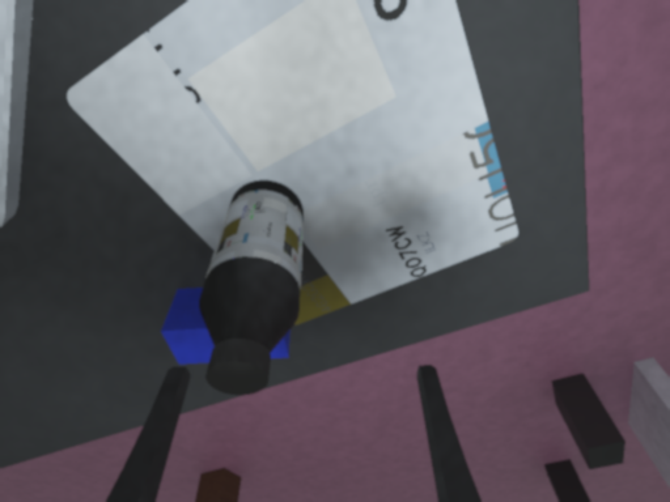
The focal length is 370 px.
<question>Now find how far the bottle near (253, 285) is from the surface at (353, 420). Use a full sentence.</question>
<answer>The real-world distance between the surface at (353, 420) and the bottle near (253, 285) is approximately 1940 millimeters.</answer>
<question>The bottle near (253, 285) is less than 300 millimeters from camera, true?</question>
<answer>Yep.</answer>
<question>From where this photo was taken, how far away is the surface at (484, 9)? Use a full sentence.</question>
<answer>The camera's distance to the surface at (484, 9) comes out to 212 millimeters.</answer>
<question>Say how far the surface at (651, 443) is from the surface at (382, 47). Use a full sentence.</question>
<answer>The vector from the surface at (651, 443) to the surface at (382, 47) has a length of 2485 millimeters.</answer>
